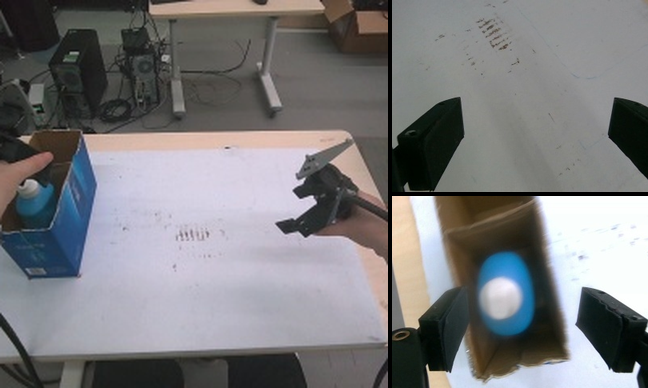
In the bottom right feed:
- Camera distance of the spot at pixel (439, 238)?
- 13.6 in
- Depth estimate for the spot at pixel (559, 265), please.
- 12.8 in
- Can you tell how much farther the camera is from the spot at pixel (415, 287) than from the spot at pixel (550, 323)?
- 2.3 in
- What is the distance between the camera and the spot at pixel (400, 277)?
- 14.4 in
